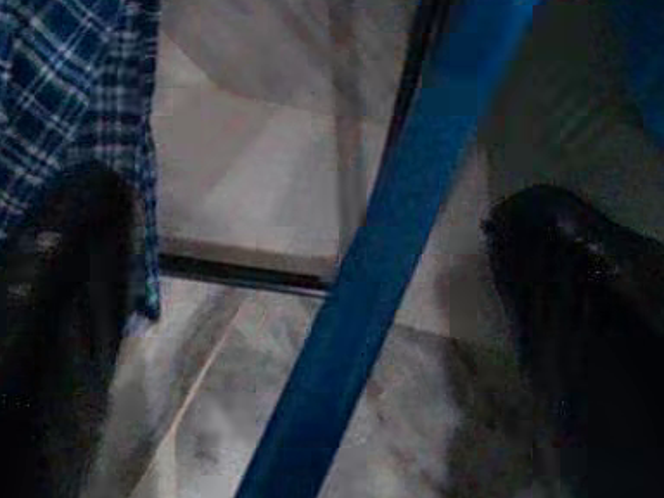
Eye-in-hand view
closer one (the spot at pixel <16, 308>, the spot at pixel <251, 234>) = The spot at pixel <16, 308>
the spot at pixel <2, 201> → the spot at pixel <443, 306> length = 662 mm
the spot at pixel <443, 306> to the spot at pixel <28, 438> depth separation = 778 mm
